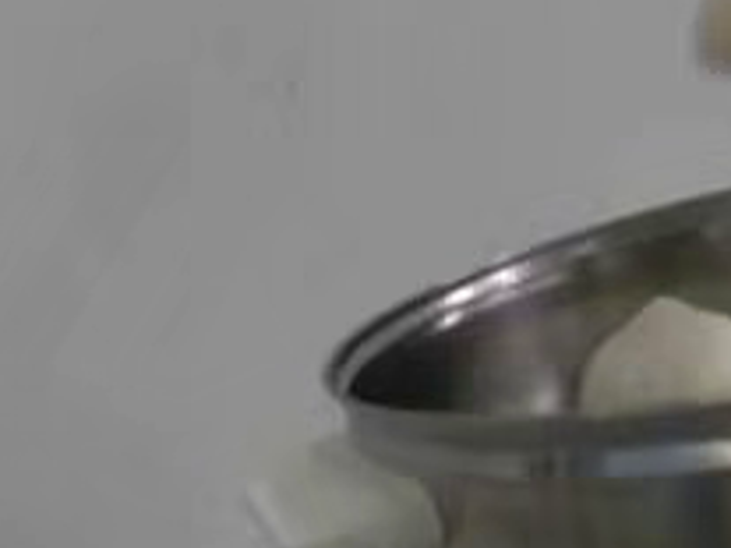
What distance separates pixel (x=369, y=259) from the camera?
approx. 67.2 centimetres
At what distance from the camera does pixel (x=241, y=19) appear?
approx. 64.0 centimetres
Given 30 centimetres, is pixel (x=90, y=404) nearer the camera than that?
no
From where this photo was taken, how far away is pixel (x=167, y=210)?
approx. 63.8 centimetres
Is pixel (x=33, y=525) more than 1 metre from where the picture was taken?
no
